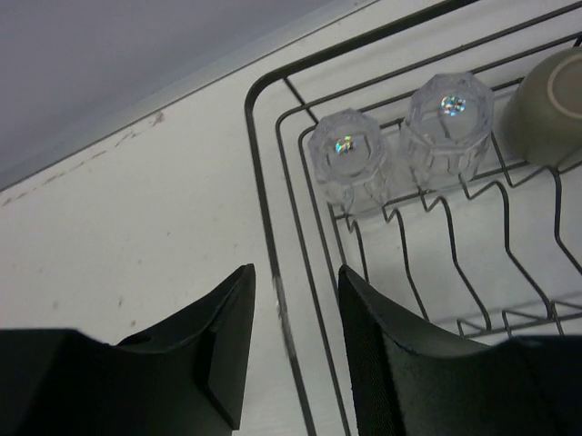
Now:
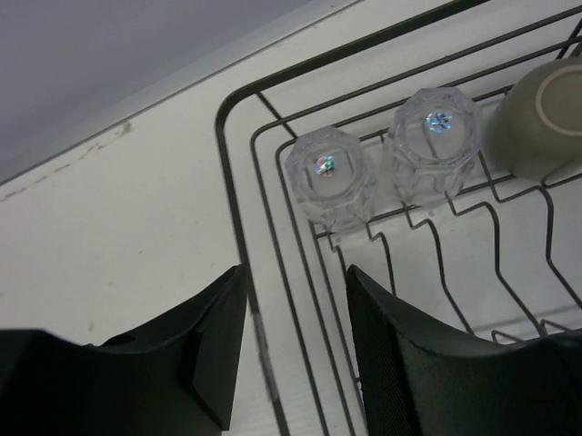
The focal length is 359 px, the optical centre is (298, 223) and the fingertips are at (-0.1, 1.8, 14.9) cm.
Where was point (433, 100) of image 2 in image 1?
[448, 85]
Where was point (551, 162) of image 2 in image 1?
[563, 147]
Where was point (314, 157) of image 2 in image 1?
[334, 138]
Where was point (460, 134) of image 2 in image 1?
[473, 118]
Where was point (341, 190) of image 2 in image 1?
[358, 168]
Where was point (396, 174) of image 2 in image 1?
[412, 158]
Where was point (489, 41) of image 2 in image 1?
[507, 29]
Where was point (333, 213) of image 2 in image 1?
[350, 191]
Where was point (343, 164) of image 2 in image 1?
[361, 145]
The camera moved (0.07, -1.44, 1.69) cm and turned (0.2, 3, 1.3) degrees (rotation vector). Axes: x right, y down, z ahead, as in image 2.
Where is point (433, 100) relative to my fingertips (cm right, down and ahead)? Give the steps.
In image 1: (448, 85)
Lens distortion: small
With the camera's turn undone = (448, 85) rotated by (-0.2, -3, -1.3) degrees = (423, 86)
Parallax in y = 86 - 100 = -14 px
Pixels from centre = 86 - 223 = -137 px
Depth = (focal length × move down - pixels from centre × move ahead) / parallax = (359 × (-1.44) - (-137) × 1.69) / (-14) = (-516.96 - (-231.53)) / (-14) = -285.43 / (-14) = 20.4 cm
Right of the camera = (x - centre x) × depth / focal length = (433 - 298) × 20.4 / 359 = 7.7 cm
Down from the camera = (y - centre y) × depth / focal length = (100 - 223) × 20.4 / 359 = -7.0 cm
Offset = (right, down, depth) - fingertips = (7.7, -7.0, 20.4) - (-0.1, 1.8, 14.9) = (7.8, -8.8, 5.5) cm
Between the fingers? no
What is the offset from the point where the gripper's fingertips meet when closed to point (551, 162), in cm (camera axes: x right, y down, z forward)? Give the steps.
In image 1: (563, 147)
Lens distortion: small
With the camera's turn undone = (563, 147) rotated by (-0.2, -3, -1.3) degrees = (533, 145)
Parallax in x = 533 - 551 = -18 px
Pixels from centre = 533 - 298 = 235 px
Depth = (focal length × move right - pixels from centre × move ahead) / parallax = (359 × 0.07 - 235 × 1.69) / (-18) = (25.13 - 397.15) / (-18) = -372.02 / (-18) = 20.7 cm
Right of the camera ≈ 14.8 cm
Down from the camera ≈ -3.6 cm
Offset = (right, down, depth) - fingertips = (14.8, -3.6, 20.7) - (-0.1, 1.8, 14.9) = (14.9, -5.4, 5.8) cm
Between the fingers? no
